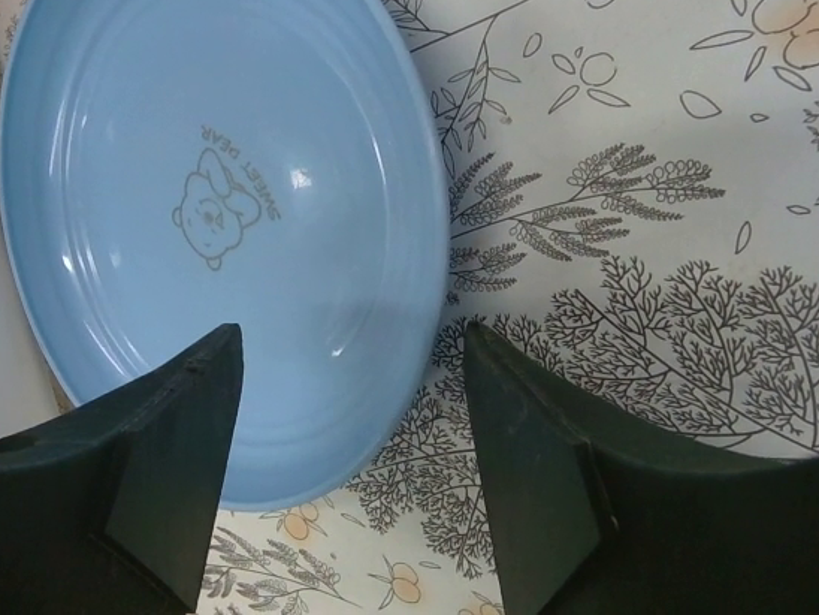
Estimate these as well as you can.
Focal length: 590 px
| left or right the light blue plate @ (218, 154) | left |
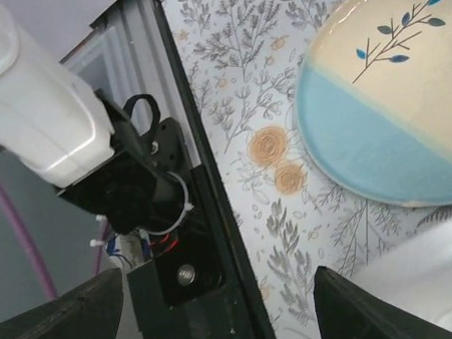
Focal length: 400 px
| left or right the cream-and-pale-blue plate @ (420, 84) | right |
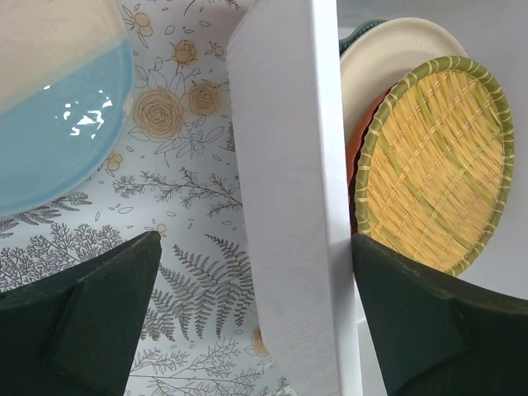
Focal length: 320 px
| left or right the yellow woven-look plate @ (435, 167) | right |
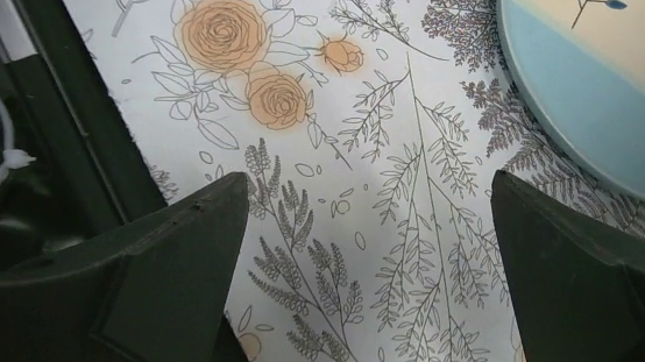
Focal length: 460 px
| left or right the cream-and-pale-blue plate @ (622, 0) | right |
